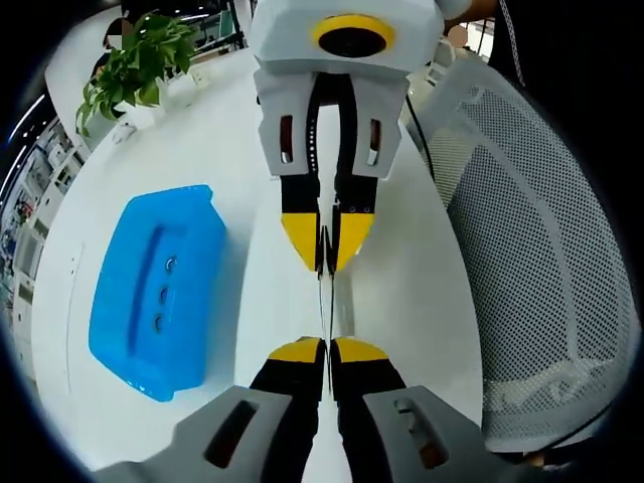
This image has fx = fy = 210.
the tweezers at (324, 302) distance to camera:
0.158 meters
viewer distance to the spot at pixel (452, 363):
0.127 meters
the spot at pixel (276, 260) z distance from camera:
0.176 meters
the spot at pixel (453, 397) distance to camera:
0.112 meters
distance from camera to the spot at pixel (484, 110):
0.169 meters
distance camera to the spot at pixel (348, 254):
0.142 meters
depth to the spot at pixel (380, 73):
0.084 meters
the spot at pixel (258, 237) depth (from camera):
0.187 meters
